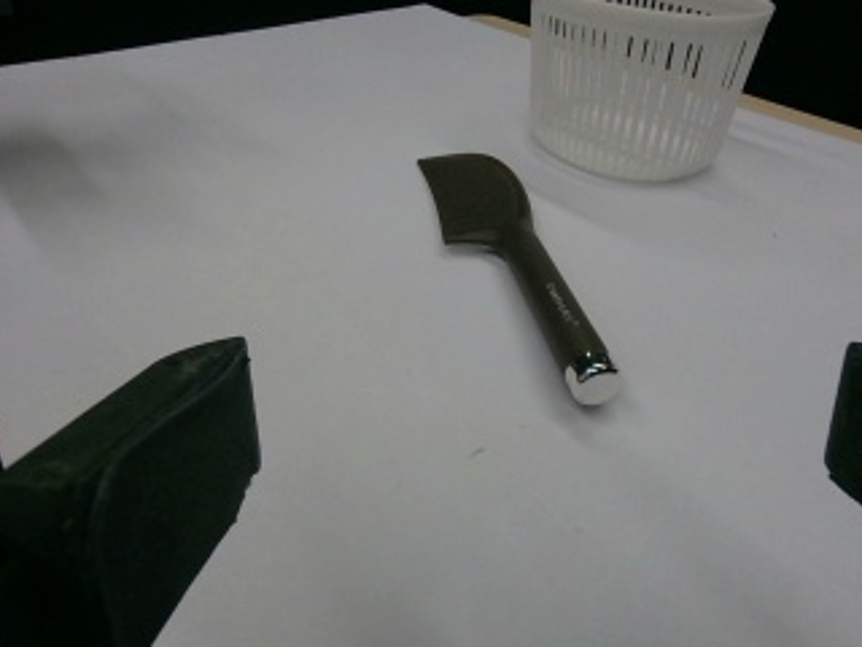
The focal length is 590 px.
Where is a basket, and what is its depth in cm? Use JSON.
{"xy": [639, 60], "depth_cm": 30.3}
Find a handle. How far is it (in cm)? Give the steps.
Position in the image: (575, 343)
Endpoints: (539, 325), (577, 306)
Size in pixels = √((577 − 539)² + (325 − 306)²) = 42 px
Real size ≈ 1.6 cm
Depth = focal length × real size / size in pixels = 590 × 1.6 / 42 = 22.5 cm
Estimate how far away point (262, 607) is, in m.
0.156
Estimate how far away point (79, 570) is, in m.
0.051
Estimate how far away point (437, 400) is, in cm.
21.6
